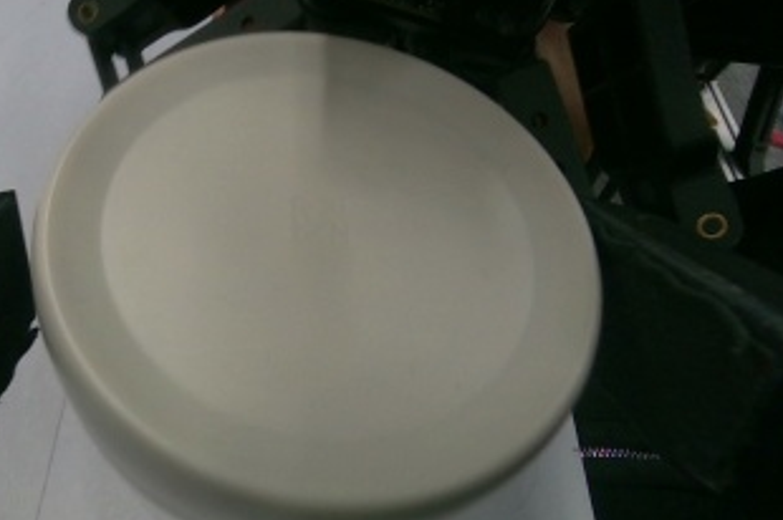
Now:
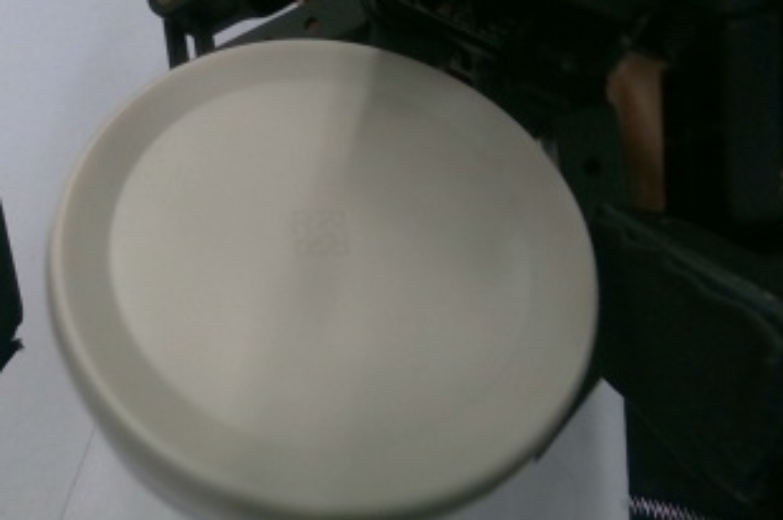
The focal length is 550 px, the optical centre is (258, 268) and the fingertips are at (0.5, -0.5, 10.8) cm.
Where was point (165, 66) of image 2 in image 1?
[95, 88]
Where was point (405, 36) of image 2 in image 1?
[340, 24]
